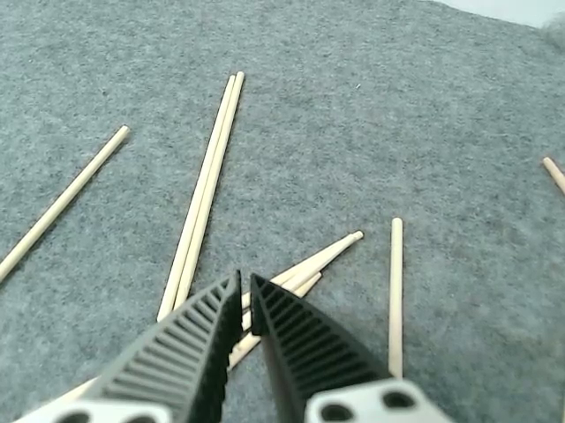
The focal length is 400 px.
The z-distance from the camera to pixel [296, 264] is 0.210 metres.
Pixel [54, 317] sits 0.189 metres from the camera.
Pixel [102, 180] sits 0.236 metres from the camera.
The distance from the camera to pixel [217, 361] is 0.098 metres.
